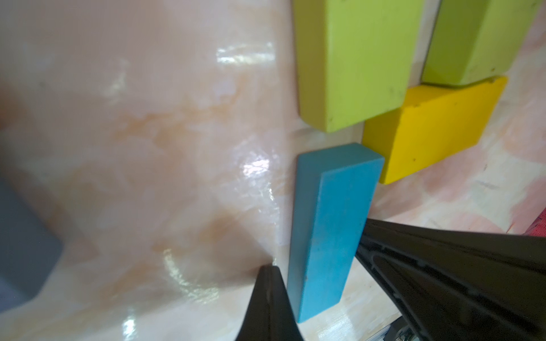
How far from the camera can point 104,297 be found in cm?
6.5

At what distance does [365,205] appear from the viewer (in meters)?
0.076

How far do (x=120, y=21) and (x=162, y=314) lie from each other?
96mm

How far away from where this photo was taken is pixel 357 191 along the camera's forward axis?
7.1cm

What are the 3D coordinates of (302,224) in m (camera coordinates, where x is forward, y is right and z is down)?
(0.077, 0.013, 0.021)

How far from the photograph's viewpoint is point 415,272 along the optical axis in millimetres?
91

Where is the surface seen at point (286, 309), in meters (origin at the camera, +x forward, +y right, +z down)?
(0.067, 0.006, 0.047)

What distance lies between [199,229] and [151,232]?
15 millimetres

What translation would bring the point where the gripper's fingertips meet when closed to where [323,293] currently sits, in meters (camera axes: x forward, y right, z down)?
(0.002, 0.027, 0.009)

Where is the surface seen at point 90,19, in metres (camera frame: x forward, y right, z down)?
(0.037, -0.035, -0.027)

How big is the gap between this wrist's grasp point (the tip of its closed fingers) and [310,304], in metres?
0.026

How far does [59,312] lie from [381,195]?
0.139m

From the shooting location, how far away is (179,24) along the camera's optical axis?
0.042 meters

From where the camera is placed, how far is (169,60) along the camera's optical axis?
44 millimetres

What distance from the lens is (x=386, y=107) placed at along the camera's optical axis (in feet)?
0.186

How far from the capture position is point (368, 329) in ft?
0.741

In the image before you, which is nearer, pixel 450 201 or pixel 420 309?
pixel 420 309

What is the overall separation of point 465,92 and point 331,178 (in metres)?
0.058

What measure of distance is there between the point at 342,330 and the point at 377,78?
22.5 cm

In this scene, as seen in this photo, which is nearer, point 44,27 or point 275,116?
point 44,27

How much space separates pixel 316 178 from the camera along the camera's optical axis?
6.3cm

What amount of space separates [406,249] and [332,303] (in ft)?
0.165

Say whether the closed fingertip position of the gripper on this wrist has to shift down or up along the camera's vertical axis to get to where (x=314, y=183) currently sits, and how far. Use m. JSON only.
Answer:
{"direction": "up", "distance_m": 0.045}

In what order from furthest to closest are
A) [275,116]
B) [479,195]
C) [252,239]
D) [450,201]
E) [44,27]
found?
[479,195] > [450,201] > [252,239] > [275,116] > [44,27]

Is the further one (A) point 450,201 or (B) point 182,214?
(A) point 450,201

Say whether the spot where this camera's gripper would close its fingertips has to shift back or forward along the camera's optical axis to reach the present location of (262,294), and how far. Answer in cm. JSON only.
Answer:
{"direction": "back", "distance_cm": 2.1}

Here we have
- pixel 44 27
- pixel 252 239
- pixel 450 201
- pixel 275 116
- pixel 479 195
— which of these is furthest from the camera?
pixel 479 195
